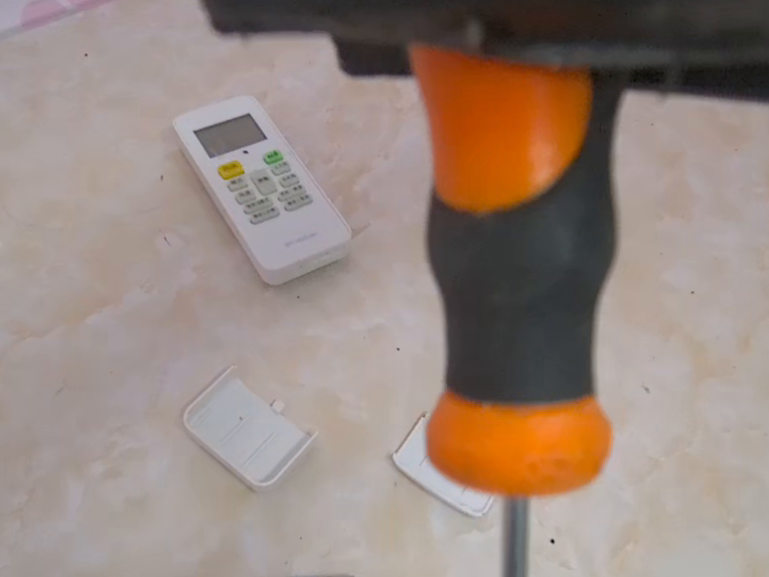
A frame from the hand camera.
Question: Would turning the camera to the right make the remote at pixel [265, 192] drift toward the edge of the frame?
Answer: Yes.

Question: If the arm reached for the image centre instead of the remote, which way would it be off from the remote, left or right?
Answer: Right.

